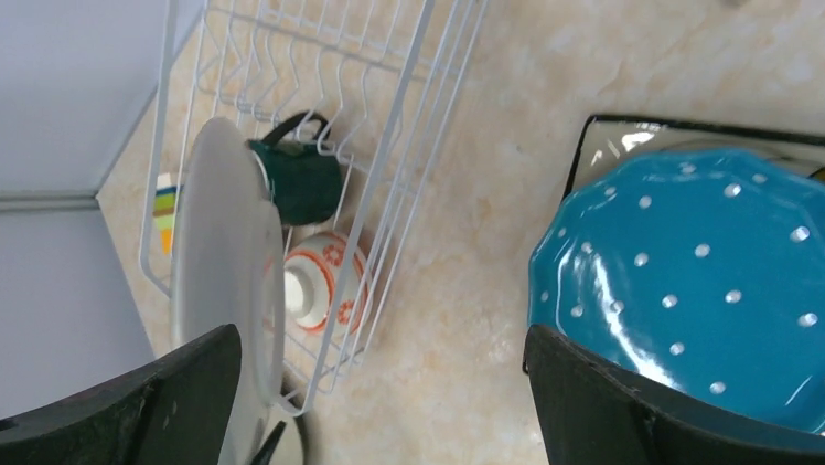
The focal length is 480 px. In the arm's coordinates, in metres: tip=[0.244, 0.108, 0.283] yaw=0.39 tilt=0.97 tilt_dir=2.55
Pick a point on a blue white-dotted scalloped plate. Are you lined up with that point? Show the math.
Blue white-dotted scalloped plate: pixel (696, 264)
Spot straight below the gripper: (602, 267)
Gap right in the picture ≈ 0.057 m
Gap up in the picture ≈ 0.007 m
Picture right, in the arm's axes = (cos(yaw), sin(yaw)) = (cos(0.39), sin(0.39)) = (0.925, 0.380)
Picture up, in the arm's axes = (-sin(yaw), cos(yaw)) = (-0.380, 0.925)
Move = gap right * picture right + gap up * picture up = 0.057 * (0.925, 0.380) + 0.007 * (-0.380, 0.925) = (0.050, 0.028) m
New position = tip + move = (0.244, 0.108) + (0.050, 0.028) = (0.294, 0.136) m
Length of the move = sqrt(0.050^2 + 0.028^2) = 0.057 m
Lined up (within 0.02 m)? 0.057 >= 0.02, so no
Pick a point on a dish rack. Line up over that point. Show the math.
Dish rack: pixel (359, 61)
Spot straight below the gripper: (602, 267)
Gap right in the picture ≈ -0.248 m
Gap up in the picture ≈ 0.191 m
Picture right, in the arm's axes = (cos(yaw), sin(yaw)) = (cos(0.39), sin(0.39)) = (0.925, 0.380)
Picture up, in the arm's axes = (-sin(yaw), cos(yaw)) = (-0.380, 0.925)
Move = gap right * picture right + gap up * picture up = -0.248 * (0.925, 0.380) + 0.191 * (-0.380, 0.925) = (-0.302, 0.082) m
New position = tip + move = (0.244, 0.108) + (-0.302, 0.082) = (-0.058, 0.190) m
Length of the move = sqrt((-0.302)^2 + 0.082^2) = 0.313 m
Lined up already (within 0.02 m)? 0.313 >= 0.02, so no
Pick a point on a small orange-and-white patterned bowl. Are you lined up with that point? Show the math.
Small orange-and-white patterned bowl: pixel (315, 256)
Spot straight below the gripper: (602, 267)
Gap right in the picture ≈ -0.252 m
Gap up in the picture ≈ -0.005 m, after correcting for the viewing angle (in raw pixels, the point is above the landing spot)
Picture right, in the arm's axes = (cos(yaw), sin(yaw)) = (cos(0.39), sin(0.39)) = (0.925, 0.380)
Picture up, in the arm's axes = (-sin(yaw), cos(yaw)) = (-0.380, 0.925)
Move = gap right * picture right + gap up * picture up = -0.252 * (0.925, 0.380) + (-0.005) * (-0.380, 0.925) = (-0.231, -0.100) m
New position = tip + move = (0.244, 0.108) + (-0.231, -0.100) = (0.013, 0.008) m
Length of the move = sqrt((-0.231)^2 + (-0.100)^2) = 0.252 m
Lined up (within 0.02 m)? 0.252 >= 0.02, so no
